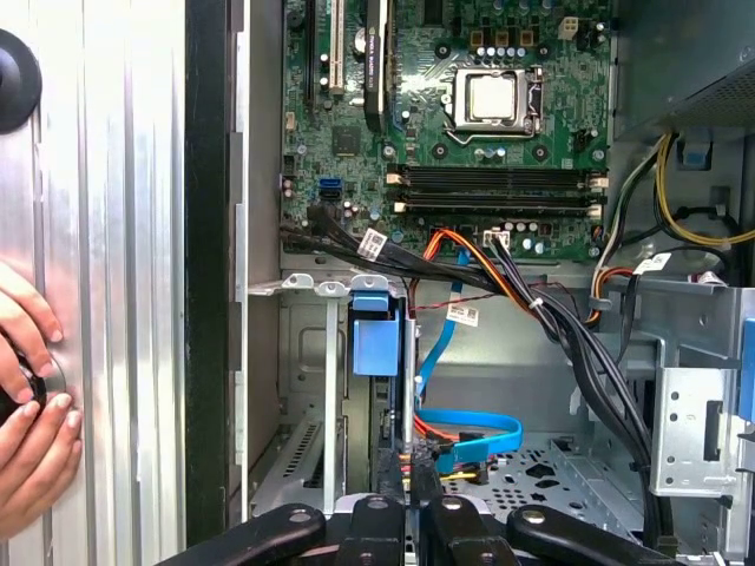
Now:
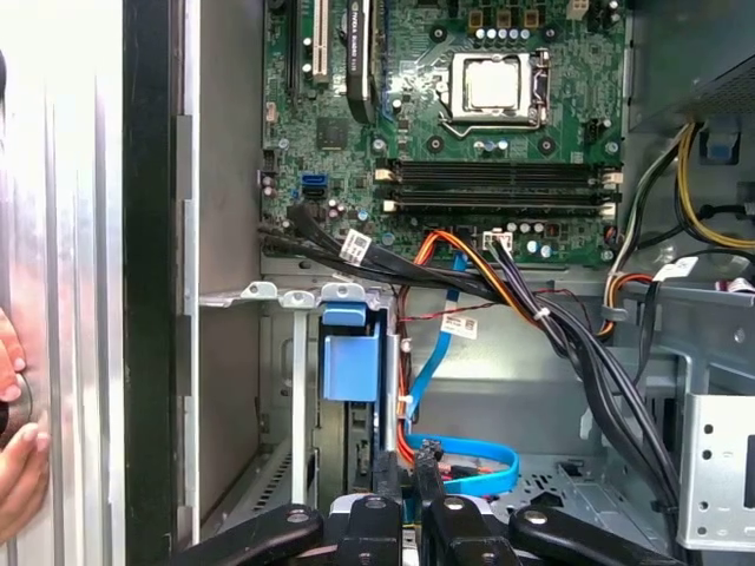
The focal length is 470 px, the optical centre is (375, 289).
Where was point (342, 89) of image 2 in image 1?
[356, 101]
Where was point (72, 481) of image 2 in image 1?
[103, 461]
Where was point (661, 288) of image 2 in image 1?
[640, 280]
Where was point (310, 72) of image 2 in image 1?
[327, 85]
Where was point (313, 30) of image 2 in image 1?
[329, 47]
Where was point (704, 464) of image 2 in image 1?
[671, 425]
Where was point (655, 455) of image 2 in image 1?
[634, 426]
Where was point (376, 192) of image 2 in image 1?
[387, 194]
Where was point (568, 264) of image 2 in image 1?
[559, 260]
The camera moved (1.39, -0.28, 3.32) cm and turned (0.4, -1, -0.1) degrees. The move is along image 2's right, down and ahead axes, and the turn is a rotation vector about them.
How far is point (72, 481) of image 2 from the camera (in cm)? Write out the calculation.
Match in image 1: (103, 461)
Lens distortion: small
Without the rotation = (103, 461) rotated by (-0.4, 1, 0.1) degrees = (113, 463)
Parallax in x = 113 − 72 = 41 px
Pixels from centre = 113 − 375 = -262 px
Depth = (focal length × move right − pixels from centre × move ahead) / parallax = (470 × 1.39 − (-262) × 3.32) / 41 = (653.3 − (-869.84)) / 41 = 1523.14 / 41 = 37.1 cm
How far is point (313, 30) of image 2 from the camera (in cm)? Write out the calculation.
Match in image 1: (329, 47)
Lens distortion: small
Without the rotation = (329, 47) rotated by (-0.4, 1, 0.1) degrees = (338, 51)
Parallax in x = 338 − 313 = 25 px
Pixels from centre = 338 − 375 = -37 px
Depth = (focal length × move right − pixels from centre × move ahead) / parallax = (470 × 1.39 − (-37) × 3.32) / 25 = (653.3 − (-122.84)) / 25 = 776.14 / 25 = 31.0 cm
